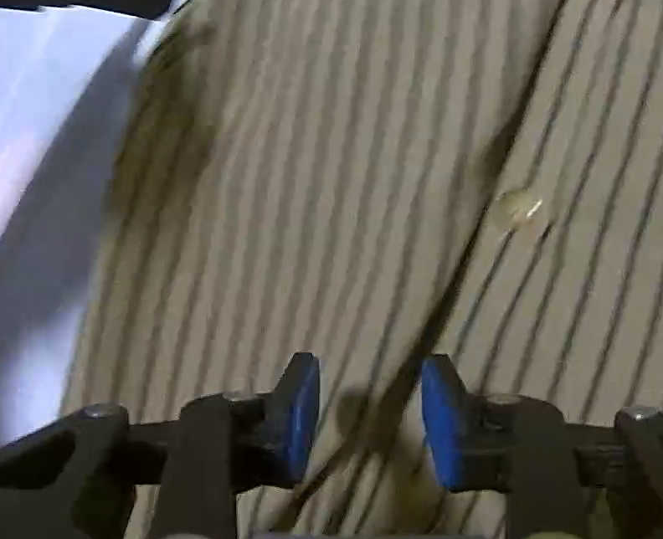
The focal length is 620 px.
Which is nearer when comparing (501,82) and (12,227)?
(501,82)

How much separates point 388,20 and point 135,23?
143 mm

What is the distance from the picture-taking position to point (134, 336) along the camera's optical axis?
22.2cm

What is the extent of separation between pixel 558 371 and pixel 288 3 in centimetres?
16.4

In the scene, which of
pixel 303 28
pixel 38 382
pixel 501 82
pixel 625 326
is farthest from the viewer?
pixel 38 382

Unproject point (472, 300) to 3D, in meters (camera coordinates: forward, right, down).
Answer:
(0.172, 0.039, 0.009)

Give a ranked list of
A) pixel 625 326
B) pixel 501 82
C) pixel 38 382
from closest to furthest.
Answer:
pixel 625 326, pixel 501 82, pixel 38 382

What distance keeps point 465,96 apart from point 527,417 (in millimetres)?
119

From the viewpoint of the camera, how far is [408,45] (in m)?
0.20

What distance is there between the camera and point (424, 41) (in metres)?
0.19

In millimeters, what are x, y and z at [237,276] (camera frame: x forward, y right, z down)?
(210, -31, 3)

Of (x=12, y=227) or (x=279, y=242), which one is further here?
(x=12, y=227)

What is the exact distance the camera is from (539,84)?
176 millimetres

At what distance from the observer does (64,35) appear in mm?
303

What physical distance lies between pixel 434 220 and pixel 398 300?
25mm

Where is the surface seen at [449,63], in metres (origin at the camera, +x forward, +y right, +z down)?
(0.189, 0.037, -0.065)

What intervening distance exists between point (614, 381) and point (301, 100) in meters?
0.14

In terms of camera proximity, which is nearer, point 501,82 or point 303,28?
point 501,82

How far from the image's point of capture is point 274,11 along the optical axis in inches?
8.94

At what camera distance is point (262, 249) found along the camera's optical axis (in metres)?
0.21

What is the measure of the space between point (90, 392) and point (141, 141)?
9.7 centimetres

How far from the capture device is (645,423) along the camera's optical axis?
83 mm

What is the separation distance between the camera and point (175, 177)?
0.745 ft
